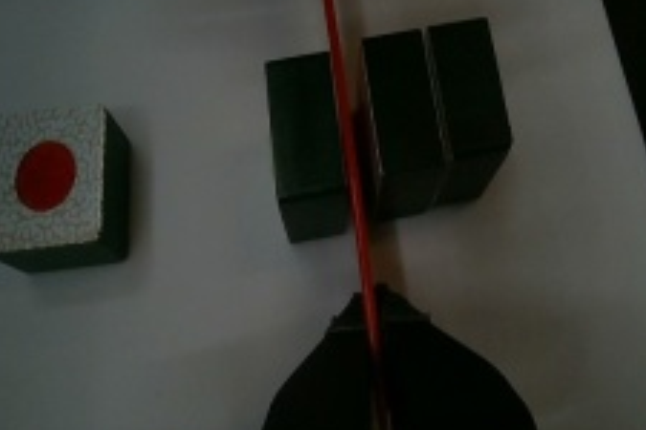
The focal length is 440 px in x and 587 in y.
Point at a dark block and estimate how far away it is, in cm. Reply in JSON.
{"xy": [305, 147], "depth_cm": 12.1}
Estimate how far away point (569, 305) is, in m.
0.148
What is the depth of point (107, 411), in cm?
13.9
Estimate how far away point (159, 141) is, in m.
0.158
